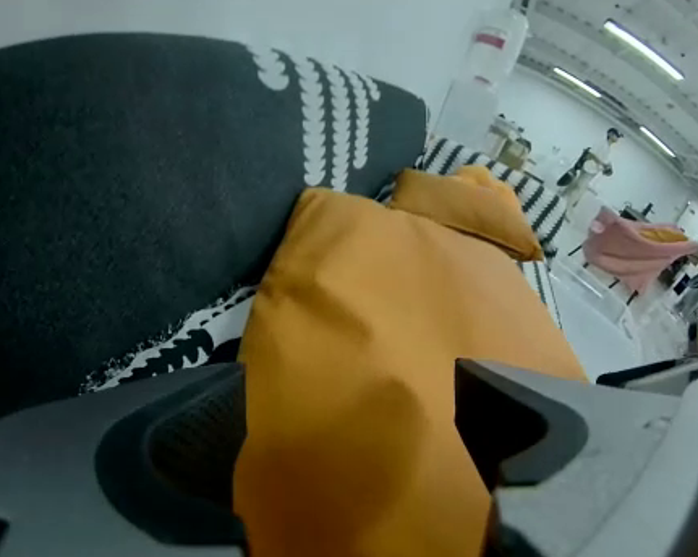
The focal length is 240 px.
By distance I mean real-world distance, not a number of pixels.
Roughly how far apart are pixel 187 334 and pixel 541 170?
7474 millimetres

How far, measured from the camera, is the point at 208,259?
24.8cm

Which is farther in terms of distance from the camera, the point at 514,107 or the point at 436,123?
the point at 514,107

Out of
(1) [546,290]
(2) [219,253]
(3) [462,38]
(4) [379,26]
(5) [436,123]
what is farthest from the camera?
(5) [436,123]

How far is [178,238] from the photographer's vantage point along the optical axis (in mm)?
209

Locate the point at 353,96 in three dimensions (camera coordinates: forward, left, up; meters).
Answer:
(0.338, -0.006, 0.299)

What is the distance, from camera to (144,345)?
0.22m

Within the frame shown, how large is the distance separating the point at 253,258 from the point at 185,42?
25.0 centimetres

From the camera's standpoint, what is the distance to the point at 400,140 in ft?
1.85

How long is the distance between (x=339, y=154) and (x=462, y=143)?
1.19 m

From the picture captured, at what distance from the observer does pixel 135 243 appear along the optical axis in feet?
0.57

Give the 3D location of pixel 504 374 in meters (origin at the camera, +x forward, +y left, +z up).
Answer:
(0.086, -0.061, -0.040)

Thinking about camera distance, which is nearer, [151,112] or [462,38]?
[151,112]

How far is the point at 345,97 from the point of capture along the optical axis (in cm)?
32.3

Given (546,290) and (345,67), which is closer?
(345,67)

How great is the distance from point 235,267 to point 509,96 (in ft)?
23.85

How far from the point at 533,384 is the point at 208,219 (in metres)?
0.28

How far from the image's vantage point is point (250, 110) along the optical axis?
0.687 ft

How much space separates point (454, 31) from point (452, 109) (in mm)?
484

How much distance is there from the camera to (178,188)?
0.19 m

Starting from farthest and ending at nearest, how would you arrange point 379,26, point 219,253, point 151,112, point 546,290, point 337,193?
point 546,290 > point 379,26 > point 337,193 > point 219,253 > point 151,112

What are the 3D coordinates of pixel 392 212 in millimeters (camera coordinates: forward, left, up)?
(294, -54, 81)

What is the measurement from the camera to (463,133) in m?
1.15
